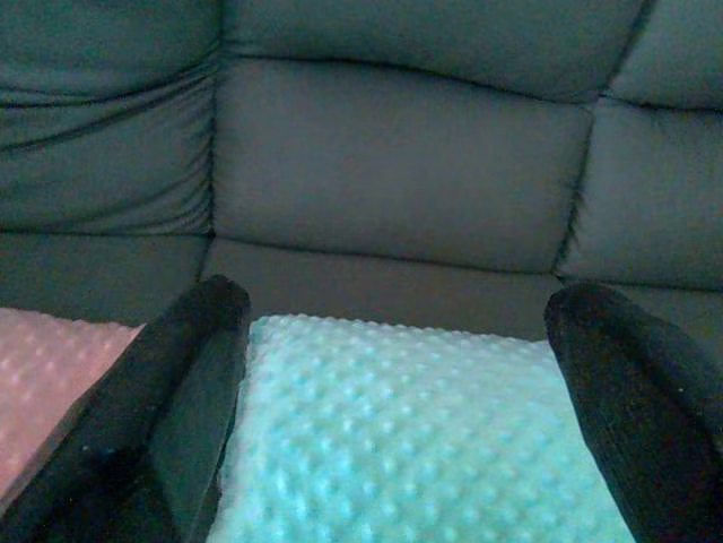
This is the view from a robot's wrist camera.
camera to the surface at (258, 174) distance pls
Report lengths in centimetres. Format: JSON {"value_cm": 57.2}
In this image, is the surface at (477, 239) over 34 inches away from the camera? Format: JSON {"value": false}
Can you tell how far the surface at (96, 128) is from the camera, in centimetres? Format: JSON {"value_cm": 51.6}
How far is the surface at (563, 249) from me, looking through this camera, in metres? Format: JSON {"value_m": 0.652}
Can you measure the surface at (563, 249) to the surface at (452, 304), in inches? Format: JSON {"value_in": 8.2}
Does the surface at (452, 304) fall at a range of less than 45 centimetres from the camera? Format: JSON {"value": false}
